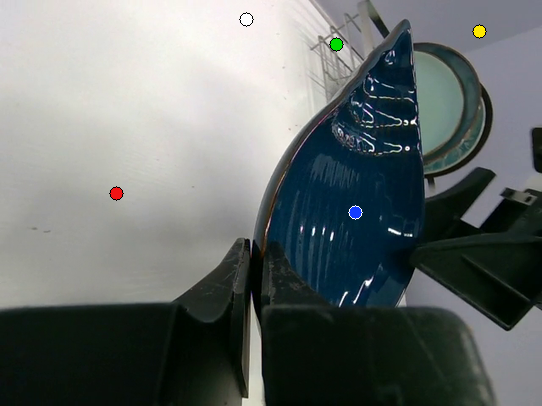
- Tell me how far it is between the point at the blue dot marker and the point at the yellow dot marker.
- approximately 80.5 centimetres
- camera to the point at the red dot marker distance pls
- approximately 23.6 centimetres
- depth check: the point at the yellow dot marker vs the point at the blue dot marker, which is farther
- the point at the yellow dot marker
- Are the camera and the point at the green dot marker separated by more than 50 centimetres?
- yes
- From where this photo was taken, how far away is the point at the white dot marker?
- approximately 41.5 centimetres
